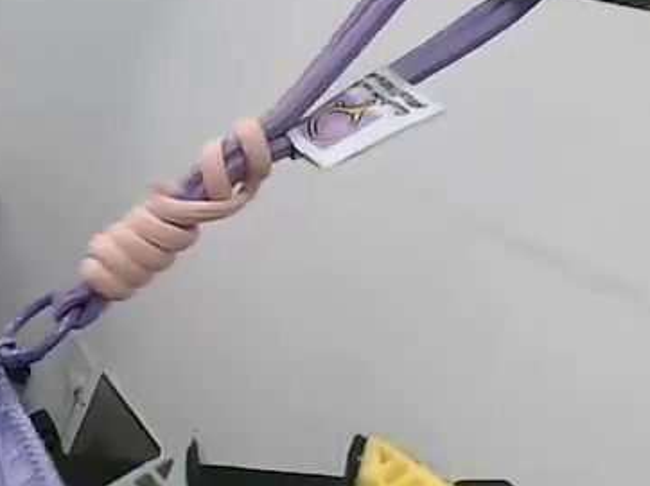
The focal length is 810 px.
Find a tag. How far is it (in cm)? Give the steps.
Position in the image: (379, 106)
Opposite edges: (295, 147), (415, 88)
Size in pixels = √((415 - 295)² + (147 - 88)²) = 134 px
Real size ≈ 3.4 cm
Depth = focal length × real size / size in pixels = 810 × 3.4 / 134 = 20.6 cm
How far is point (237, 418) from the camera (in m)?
1.200
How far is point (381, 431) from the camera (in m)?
0.955
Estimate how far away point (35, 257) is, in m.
1.860
